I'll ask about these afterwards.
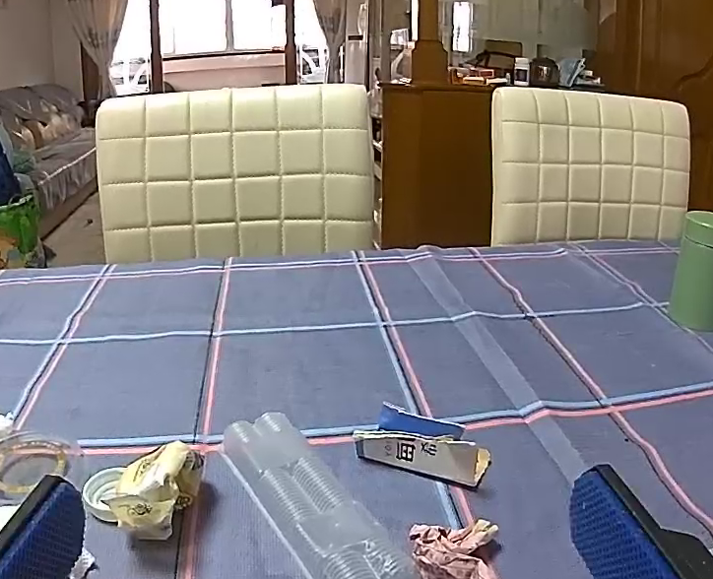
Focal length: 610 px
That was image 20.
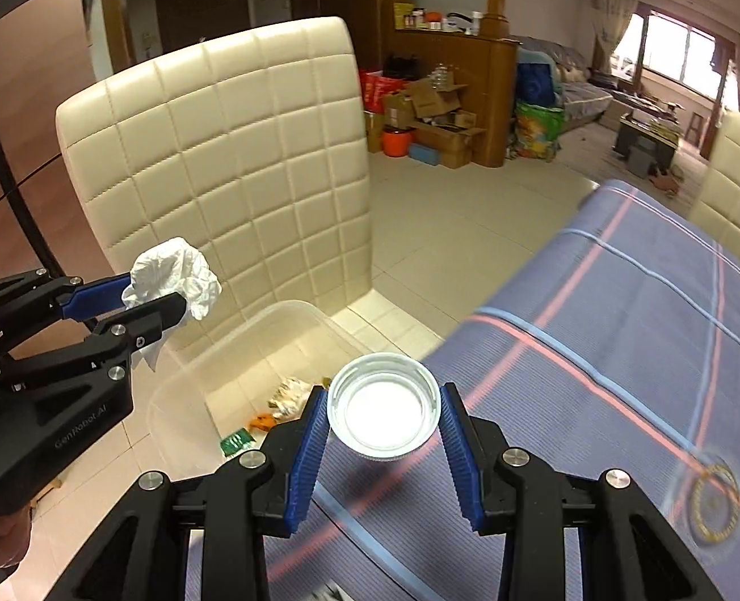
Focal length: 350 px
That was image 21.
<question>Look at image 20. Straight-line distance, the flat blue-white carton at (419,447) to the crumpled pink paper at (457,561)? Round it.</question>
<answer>approx. 4 in</answer>
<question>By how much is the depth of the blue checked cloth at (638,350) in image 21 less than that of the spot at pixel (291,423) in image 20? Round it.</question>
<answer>9 in</answer>
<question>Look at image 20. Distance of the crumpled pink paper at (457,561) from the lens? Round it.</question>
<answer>approx. 11 in</answer>
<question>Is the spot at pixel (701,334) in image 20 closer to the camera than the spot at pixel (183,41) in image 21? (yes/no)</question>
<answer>yes</answer>
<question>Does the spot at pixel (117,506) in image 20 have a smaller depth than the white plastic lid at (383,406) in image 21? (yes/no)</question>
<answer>no</answer>
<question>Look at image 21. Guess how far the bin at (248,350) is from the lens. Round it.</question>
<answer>approx. 18 in</answer>
